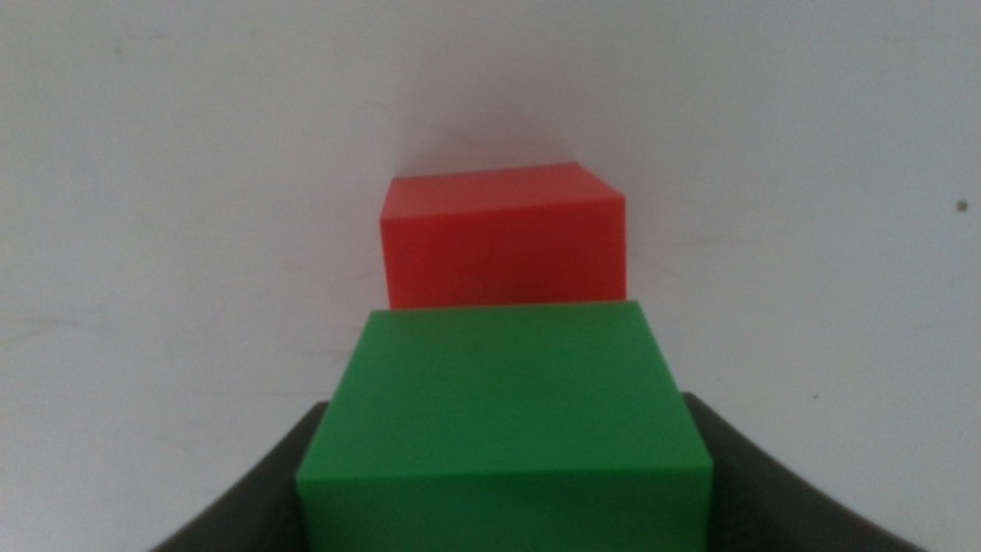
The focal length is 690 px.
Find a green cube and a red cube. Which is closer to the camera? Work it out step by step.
Green cube: at (509, 442), depth ~ 9.5 cm
Red cube: at (506, 236), depth ~ 14.2 cm
Depths: 9.5 < 14.2
Closer: green cube
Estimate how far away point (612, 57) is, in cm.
17.8
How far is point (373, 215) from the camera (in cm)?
18.6
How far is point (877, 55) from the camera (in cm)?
18.2
